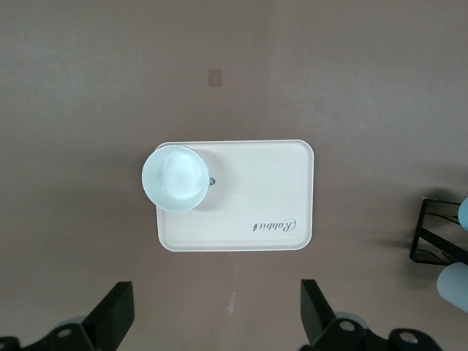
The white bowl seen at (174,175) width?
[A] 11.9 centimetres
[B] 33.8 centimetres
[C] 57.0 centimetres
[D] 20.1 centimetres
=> A
